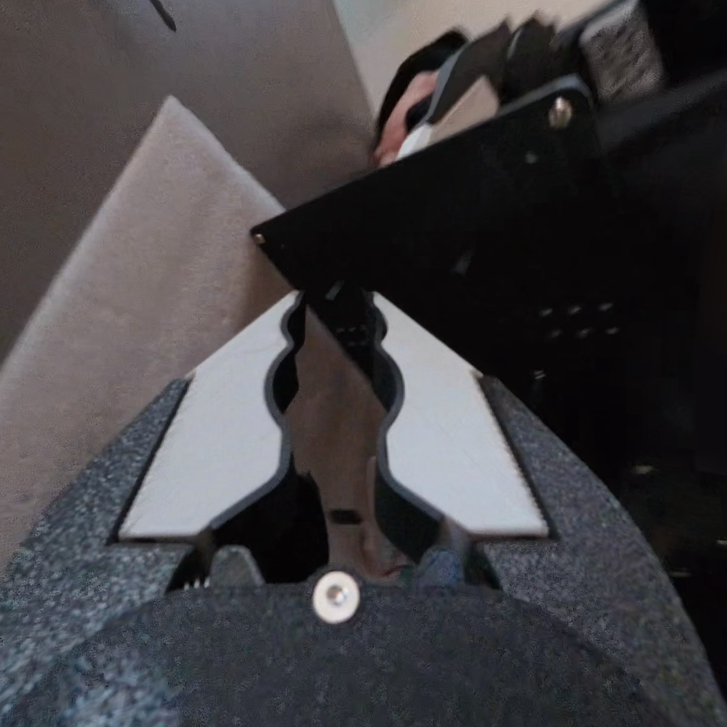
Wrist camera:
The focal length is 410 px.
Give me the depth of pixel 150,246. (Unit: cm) approximately 13.2cm
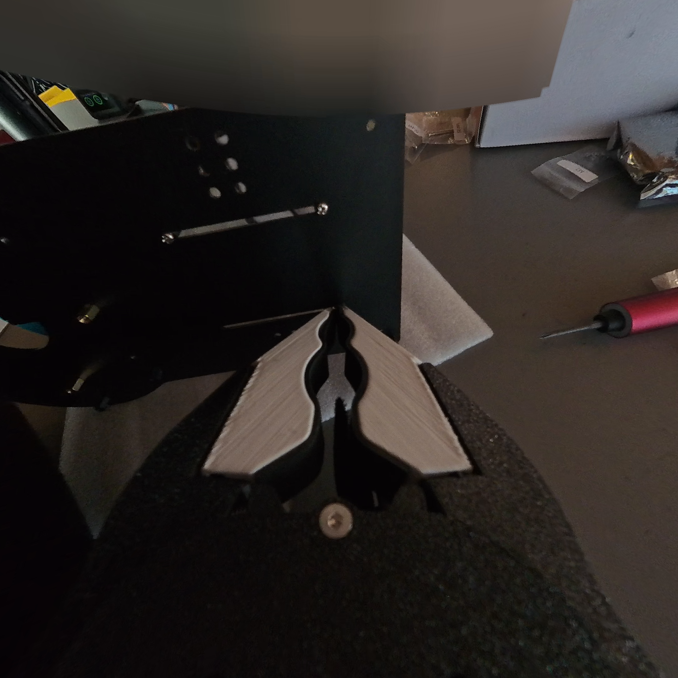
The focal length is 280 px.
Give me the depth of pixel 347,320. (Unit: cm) approximately 12.2cm
